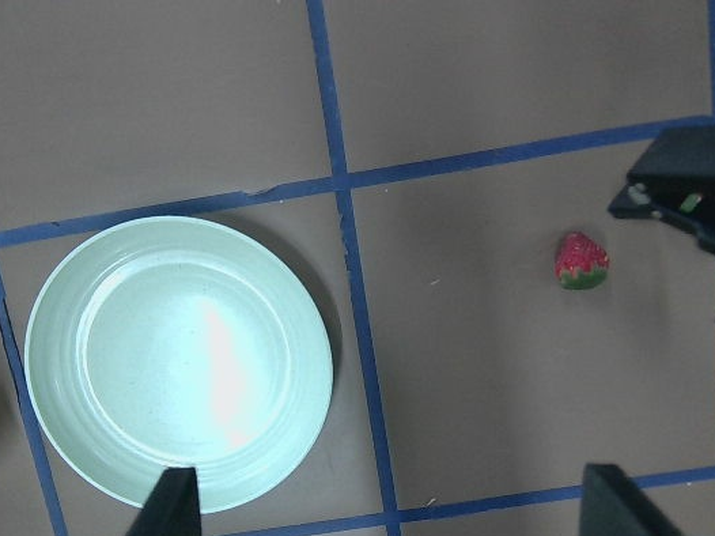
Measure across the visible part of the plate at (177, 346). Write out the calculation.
Real span ≈ 19.9 cm
Edge pixels: (25, 348), (332, 377)
Span in pixels = √((332 − 25)² + (377 − 348)²) = 308 px
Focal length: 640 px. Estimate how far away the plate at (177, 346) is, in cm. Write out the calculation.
Depth = focal length × real span / span in pixels = 640 × 19.9 / 308 = 41.4 cm
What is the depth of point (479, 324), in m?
0.425
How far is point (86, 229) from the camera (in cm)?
41.6
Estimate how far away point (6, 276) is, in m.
0.423
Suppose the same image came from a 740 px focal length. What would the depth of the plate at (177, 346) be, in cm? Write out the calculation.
Depth = focal length × real span / span in pixels = 740 × 19.9 / 308 = 47.8 cm
